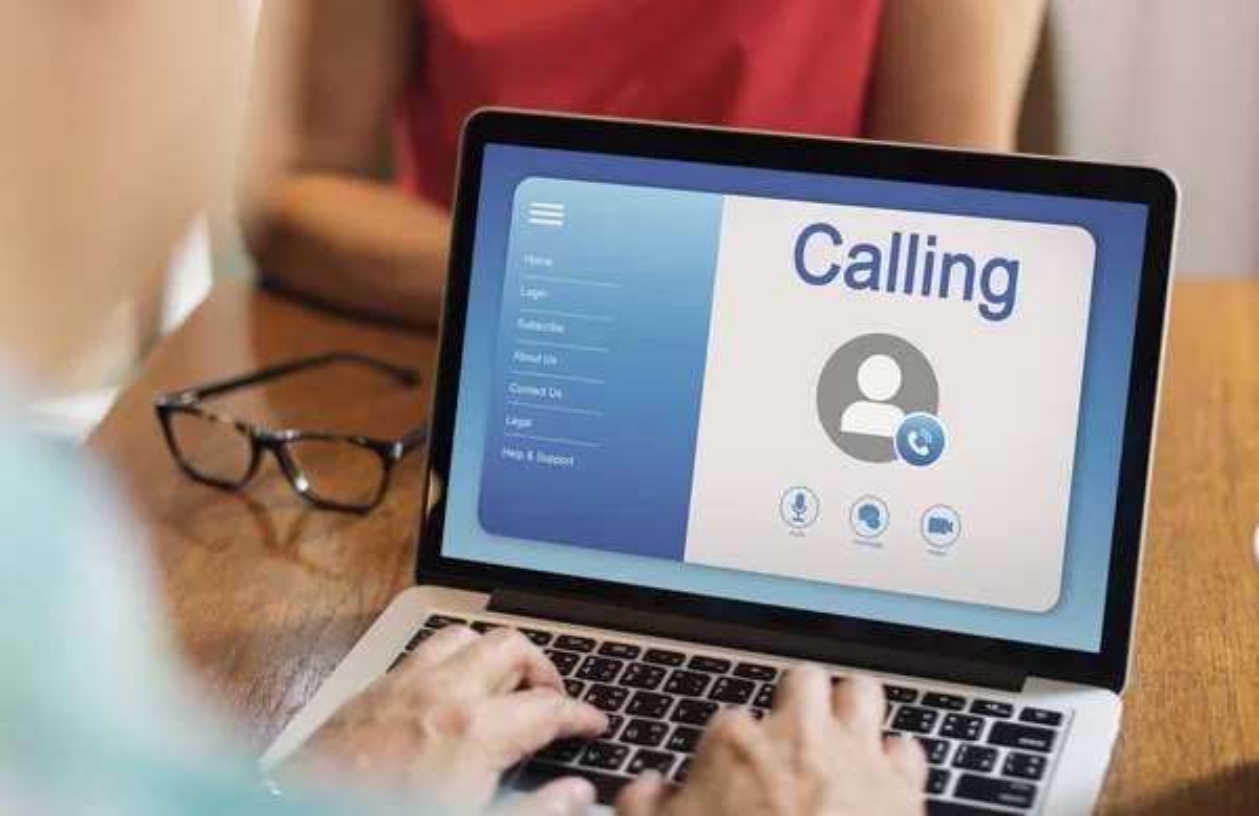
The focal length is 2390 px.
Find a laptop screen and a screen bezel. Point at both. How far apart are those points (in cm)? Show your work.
Laptop screen: at (796, 391), depth ~ 100.9 cm
Screen bezel: at (838, 166), depth ~ 101.4 cm
Gap across the image ~ 9.7 cm
Depth gap = 101.4 - 100.9 = 0.5 cm
Distance = sqrt(gap across the image**2 + depth gap**2) = sqrt(9.7**2 + 0.5**2) = 9.7 cm
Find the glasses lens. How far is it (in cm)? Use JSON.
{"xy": [338, 470], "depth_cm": 120.8}
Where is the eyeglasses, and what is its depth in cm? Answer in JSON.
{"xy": [292, 449], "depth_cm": 123.2}
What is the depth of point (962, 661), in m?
0.978
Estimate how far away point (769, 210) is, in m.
1.019
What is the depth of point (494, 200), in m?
1.044
